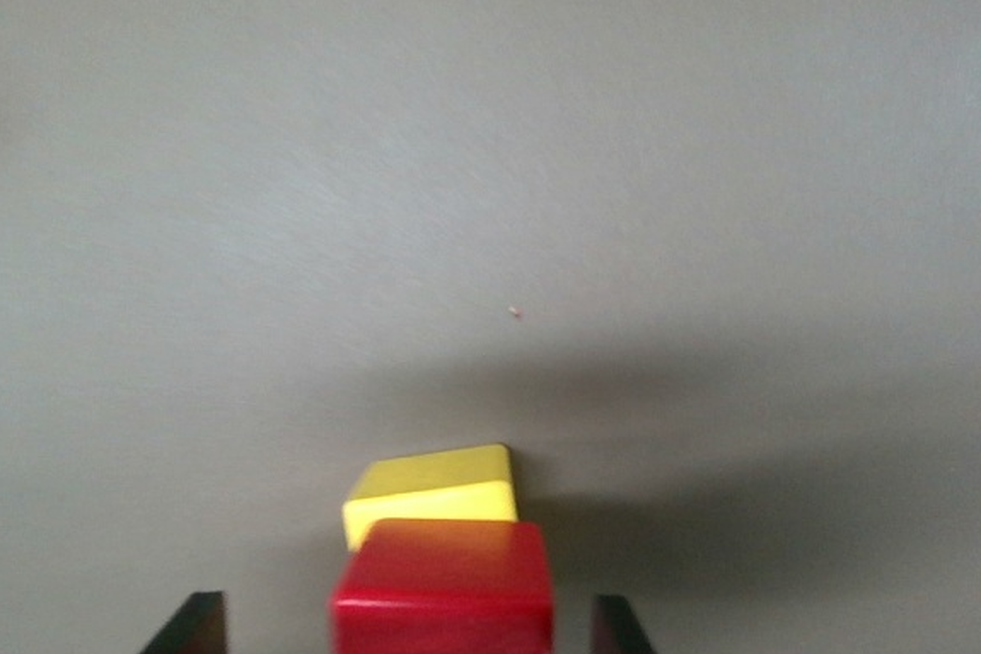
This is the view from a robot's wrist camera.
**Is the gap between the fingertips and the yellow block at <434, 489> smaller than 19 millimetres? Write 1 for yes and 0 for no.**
0

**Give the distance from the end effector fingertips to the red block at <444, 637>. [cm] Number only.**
2.0

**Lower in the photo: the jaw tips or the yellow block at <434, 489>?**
the jaw tips

